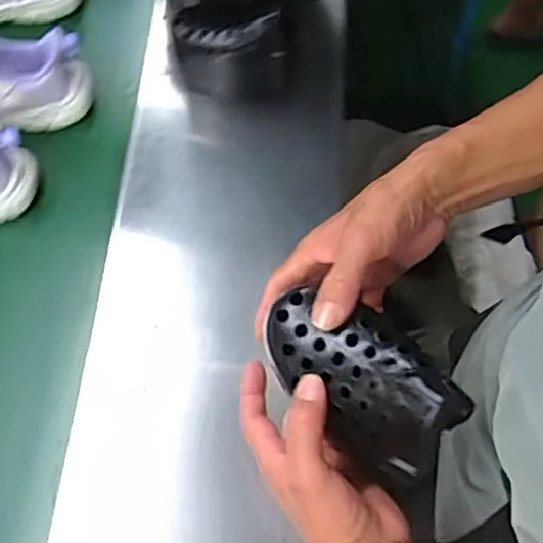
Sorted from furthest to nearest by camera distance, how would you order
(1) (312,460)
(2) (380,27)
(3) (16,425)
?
(2) (380,27) → (3) (16,425) → (1) (312,460)

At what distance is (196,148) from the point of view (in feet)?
2.453

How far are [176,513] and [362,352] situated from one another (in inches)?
10.58

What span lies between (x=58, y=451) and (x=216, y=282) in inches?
9.48

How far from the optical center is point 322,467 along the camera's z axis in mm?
408

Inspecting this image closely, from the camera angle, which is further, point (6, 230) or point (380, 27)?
point (380, 27)

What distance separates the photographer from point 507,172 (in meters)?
0.448

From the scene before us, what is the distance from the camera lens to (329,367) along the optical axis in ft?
1.409

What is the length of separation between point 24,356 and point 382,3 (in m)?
0.834

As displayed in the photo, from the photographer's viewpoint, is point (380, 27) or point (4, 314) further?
point (380, 27)

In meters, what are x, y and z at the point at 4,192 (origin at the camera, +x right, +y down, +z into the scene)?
(-0.283, -0.084, 0.691)

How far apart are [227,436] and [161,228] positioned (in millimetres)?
223

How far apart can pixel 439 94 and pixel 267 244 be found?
2.700ft

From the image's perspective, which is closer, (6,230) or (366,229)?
(366,229)

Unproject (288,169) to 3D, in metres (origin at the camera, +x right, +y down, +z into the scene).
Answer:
(0.020, -0.119, 0.761)

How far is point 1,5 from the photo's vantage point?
0.788 metres

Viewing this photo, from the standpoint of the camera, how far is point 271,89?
0.777m

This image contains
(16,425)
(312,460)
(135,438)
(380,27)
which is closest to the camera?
(312,460)

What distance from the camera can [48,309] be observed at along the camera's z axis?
28.64 inches

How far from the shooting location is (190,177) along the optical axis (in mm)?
731

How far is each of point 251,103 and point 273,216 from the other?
14.7 cm

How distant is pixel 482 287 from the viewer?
4.366ft

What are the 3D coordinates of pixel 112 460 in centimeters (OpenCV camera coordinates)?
(-14.2, 16.8, 60.0)
